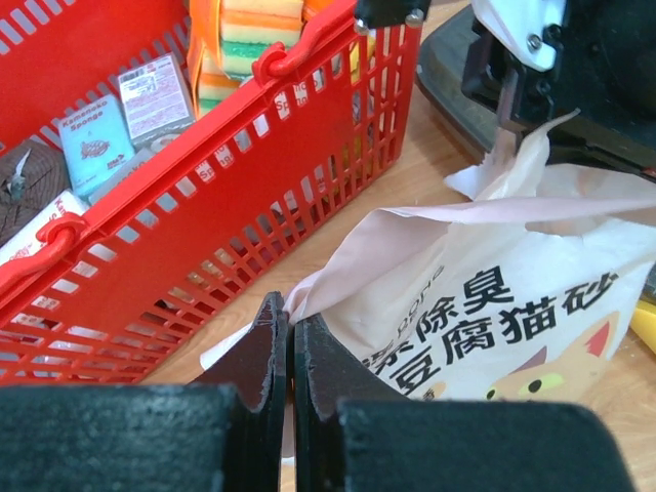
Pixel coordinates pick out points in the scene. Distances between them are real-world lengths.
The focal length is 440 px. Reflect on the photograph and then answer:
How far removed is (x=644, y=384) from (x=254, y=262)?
0.334 meters

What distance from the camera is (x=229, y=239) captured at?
1.154ft

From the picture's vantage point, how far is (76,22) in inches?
16.47

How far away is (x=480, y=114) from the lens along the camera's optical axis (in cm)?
40.0

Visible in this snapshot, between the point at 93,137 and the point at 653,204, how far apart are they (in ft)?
1.492

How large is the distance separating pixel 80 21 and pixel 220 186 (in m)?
0.282

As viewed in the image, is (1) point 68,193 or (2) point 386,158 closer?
(1) point 68,193

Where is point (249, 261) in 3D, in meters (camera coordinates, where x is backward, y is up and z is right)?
(-0.412, -0.015, -0.074)

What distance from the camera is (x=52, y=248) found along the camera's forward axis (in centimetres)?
21.5

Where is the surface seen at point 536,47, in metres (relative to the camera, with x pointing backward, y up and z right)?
(-0.154, 0.066, 0.070)

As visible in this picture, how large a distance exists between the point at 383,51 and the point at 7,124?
0.387m

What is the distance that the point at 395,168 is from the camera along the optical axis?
485 mm

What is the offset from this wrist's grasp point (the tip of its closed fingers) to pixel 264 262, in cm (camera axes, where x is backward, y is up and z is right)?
(-28.0, 0.2, -4.9)

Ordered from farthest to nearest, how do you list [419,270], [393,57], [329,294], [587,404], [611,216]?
[587,404] → [393,57] → [611,216] → [419,270] → [329,294]

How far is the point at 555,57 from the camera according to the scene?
6.13 inches

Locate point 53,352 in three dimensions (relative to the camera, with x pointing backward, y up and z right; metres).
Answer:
(-0.295, -0.075, -0.193)

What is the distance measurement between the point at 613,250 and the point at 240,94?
0.654ft

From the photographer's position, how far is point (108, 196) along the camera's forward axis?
23.4 cm

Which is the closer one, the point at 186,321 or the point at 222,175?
the point at 222,175

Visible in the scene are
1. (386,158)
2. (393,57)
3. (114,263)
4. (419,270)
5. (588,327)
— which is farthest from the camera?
(386,158)

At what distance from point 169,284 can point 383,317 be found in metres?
0.235

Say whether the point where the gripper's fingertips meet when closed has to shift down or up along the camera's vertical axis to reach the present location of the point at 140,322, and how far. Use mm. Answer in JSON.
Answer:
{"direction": "down", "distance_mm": 43}

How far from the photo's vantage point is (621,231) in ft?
0.657

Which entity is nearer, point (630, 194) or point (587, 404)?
point (630, 194)

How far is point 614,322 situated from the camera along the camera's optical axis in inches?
9.18

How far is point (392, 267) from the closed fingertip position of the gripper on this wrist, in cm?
3.5

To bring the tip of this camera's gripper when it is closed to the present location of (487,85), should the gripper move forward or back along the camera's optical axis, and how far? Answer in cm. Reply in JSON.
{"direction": "forward", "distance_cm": 2.3}
